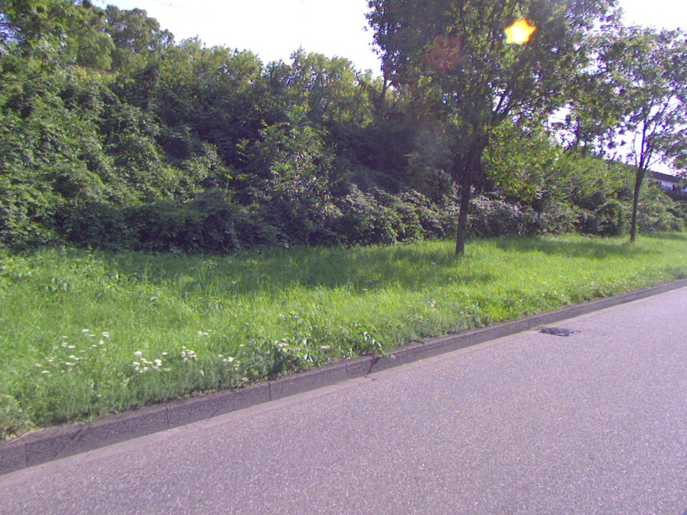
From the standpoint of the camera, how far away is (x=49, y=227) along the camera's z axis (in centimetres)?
974

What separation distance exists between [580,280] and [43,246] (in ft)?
30.5

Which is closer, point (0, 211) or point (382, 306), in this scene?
point (382, 306)

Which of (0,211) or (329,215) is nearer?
(0,211)

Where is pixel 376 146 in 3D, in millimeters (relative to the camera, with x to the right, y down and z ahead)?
(1288, -4318, 23083)

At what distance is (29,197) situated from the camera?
382 inches

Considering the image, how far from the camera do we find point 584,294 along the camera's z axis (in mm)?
10633

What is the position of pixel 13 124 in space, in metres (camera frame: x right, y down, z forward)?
(-7.37, -2.86, 11.63)

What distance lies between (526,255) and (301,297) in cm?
1092

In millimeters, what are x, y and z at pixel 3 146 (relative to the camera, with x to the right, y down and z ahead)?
(-7317, -2289, 11168)

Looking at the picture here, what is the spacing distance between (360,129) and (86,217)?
17.5m

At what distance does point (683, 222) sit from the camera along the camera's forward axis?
42.4m

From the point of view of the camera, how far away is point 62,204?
1026 centimetres

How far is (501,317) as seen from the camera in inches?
322

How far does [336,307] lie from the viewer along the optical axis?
23.5 ft

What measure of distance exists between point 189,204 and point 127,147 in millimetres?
3340

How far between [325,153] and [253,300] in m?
11.7

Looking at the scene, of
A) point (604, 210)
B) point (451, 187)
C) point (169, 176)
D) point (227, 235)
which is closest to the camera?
point (227, 235)

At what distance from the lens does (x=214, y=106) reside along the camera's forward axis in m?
18.3

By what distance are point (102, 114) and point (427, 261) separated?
977 centimetres

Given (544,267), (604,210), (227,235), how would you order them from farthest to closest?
(604,210) > (544,267) > (227,235)

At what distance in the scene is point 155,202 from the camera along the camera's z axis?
36.5 feet

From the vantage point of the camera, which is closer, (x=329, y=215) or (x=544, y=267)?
(x=544, y=267)
